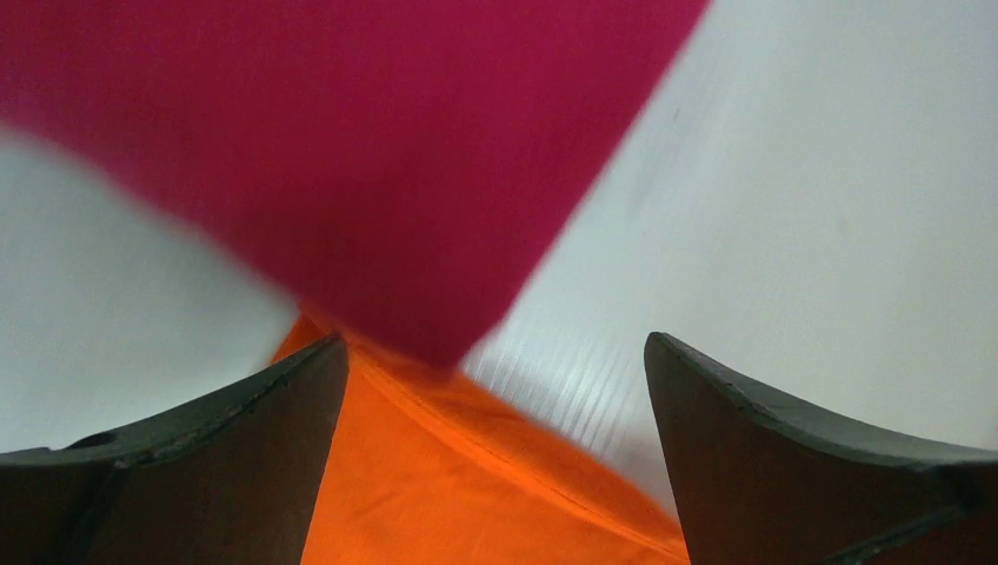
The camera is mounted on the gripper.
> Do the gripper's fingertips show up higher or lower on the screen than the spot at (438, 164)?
lower
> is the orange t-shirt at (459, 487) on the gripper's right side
no
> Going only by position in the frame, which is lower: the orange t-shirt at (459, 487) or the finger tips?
the orange t-shirt at (459, 487)
